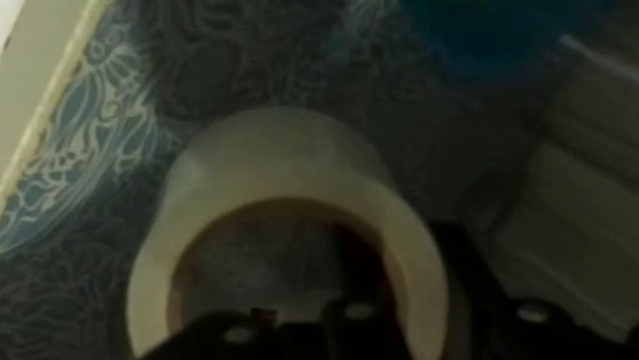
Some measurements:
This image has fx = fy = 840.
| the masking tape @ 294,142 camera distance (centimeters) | 16 |
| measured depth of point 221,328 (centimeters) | 12 |
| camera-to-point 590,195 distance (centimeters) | 41 |
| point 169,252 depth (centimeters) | 15 |
